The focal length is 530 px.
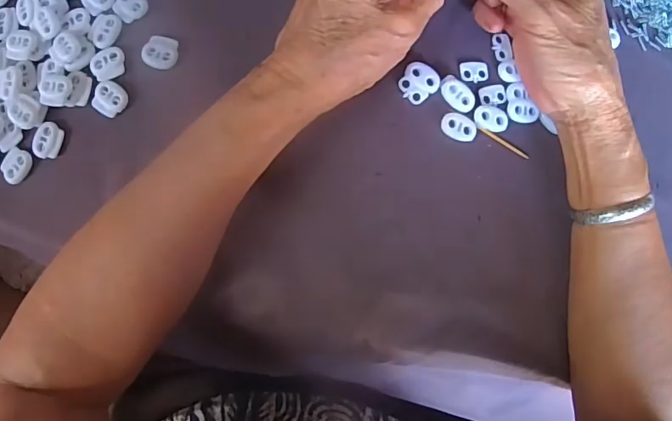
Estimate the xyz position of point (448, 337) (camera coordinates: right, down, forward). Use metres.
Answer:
(0.071, 0.079, 0.318)

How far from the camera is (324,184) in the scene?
303mm

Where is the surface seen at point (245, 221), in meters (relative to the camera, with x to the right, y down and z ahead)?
(-0.052, 0.006, 0.300)

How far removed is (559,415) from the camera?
0.38 meters

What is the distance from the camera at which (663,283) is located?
27.2 cm

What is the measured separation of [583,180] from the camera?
11.26 inches

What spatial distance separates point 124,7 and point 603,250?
32.1 centimetres

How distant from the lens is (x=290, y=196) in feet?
0.98

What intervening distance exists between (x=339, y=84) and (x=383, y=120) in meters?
0.06

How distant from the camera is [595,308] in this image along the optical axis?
0.939 ft

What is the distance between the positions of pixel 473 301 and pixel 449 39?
165 mm

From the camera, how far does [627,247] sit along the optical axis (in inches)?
10.78

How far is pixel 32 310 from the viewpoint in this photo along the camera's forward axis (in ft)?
0.78

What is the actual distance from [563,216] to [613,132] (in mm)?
78

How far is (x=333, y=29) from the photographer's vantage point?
241mm

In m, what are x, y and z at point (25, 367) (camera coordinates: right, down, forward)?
(-0.160, 0.081, 0.229)
